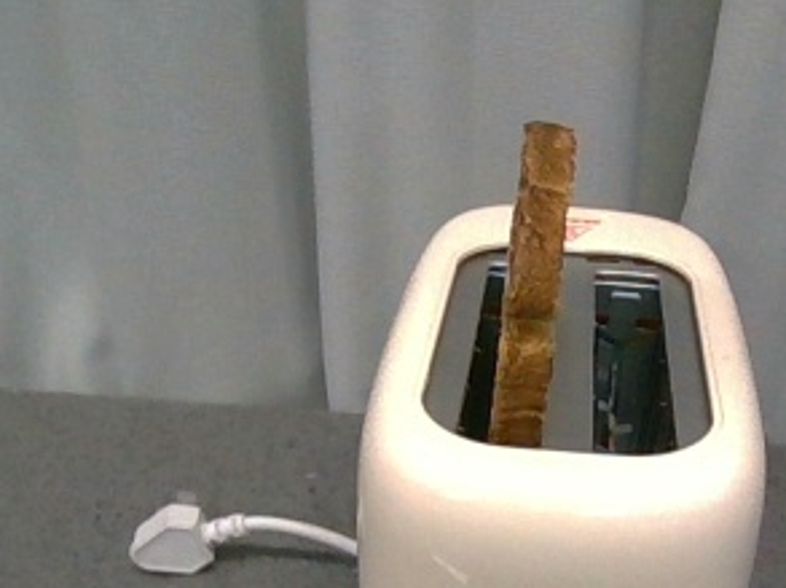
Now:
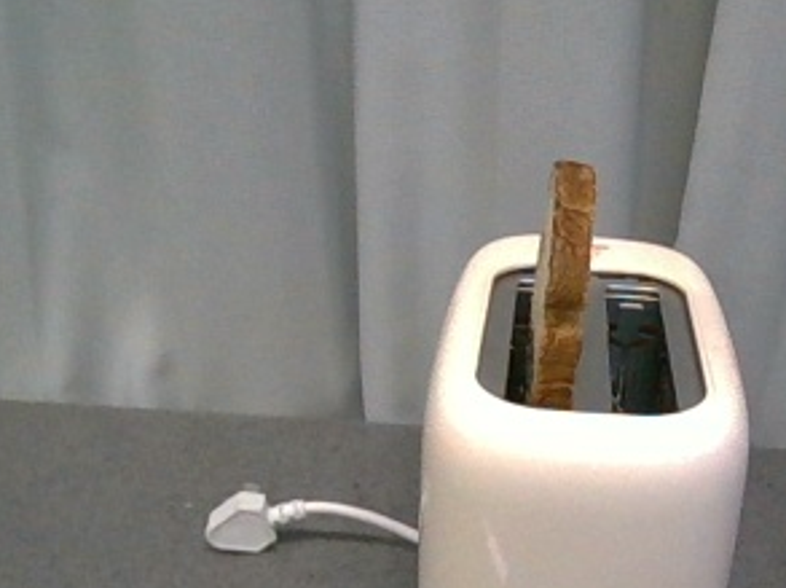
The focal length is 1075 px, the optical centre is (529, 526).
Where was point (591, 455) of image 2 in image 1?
[564, 503]
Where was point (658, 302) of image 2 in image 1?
[658, 291]
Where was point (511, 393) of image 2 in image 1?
[470, 412]
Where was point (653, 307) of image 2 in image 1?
[651, 297]
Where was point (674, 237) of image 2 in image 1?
[682, 204]
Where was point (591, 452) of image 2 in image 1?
[564, 500]
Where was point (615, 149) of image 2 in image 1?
[613, 100]
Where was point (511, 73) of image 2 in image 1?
[489, 9]
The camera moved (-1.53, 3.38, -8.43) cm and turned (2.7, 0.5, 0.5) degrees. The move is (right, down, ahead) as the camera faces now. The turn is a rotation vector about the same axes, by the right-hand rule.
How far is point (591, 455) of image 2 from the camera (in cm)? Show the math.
Match in image 1: (564, 503)
Lens distortion: small
With the camera's turn undone = (564, 503) rotated by (-2.7, -0.5, -0.5) degrees = (555, 553)
Shift in y = 553 - 455 = 98 px
Pixels from centre = 553 - 526 = 27 px
Depth = (focal length * move down - pixels from centre * move ahead) / shift = (1075 * 3.38 - 27 * (-8.43)) / 98 = (3633.5 - (-227.61)) / 98 = 3861.11 / 98 = 39.4 cm
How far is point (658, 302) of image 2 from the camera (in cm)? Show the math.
Match in image 1: (658, 291)
Lens distortion: small
With the camera's turn undone = (658, 291) rotated by (-2.7, -0.5, -0.5) degrees = (646, 343)
Shift in y = 343 - 302 = 41 px
Pixels from centre = 343 - 526 = -183 px
Depth = (focal length * move down - pixels from centre * move ahead) / shift = (1075 * 3.38 - (-183) * (-8.43)) / 41 = (3633.5 - 1542.69) / 41 = 2090.81 / 41 = 51.0 cm
